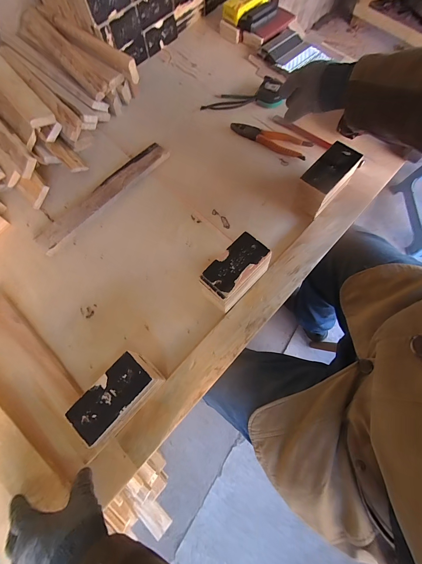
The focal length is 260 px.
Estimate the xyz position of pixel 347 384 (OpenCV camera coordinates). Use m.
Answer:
(0.212, 0.159, 0.404)

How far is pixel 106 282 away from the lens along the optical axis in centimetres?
51.4

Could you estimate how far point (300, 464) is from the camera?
1.352 feet

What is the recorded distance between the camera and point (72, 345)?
47.5 cm

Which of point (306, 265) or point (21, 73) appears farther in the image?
point (21, 73)

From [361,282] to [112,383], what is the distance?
1.657 ft

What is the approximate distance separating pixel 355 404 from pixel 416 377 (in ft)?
0.530

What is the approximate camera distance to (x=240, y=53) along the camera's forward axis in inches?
26.88

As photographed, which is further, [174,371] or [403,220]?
[403,220]

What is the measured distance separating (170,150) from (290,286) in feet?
1.358

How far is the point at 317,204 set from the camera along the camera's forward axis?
0.497m

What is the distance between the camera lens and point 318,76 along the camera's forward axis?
455 mm

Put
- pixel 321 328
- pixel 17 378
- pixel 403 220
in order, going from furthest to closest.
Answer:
pixel 403 220 > pixel 321 328 > pixel 17 378

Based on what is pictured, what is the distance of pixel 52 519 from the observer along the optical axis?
31.6cm

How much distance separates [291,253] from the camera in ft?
1.666

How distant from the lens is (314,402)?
1.393 ft

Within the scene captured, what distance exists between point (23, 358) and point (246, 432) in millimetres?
425

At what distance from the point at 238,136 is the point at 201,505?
3.712 feet

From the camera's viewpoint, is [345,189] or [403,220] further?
[403,220]

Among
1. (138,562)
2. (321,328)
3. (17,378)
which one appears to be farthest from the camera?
(321,328)

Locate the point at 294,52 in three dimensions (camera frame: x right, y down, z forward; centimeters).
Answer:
(21.8, -59.9, 68.1)

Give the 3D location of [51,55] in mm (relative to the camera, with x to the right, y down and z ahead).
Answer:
(-385, -543, 626)

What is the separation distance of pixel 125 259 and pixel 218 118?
1.395 ft
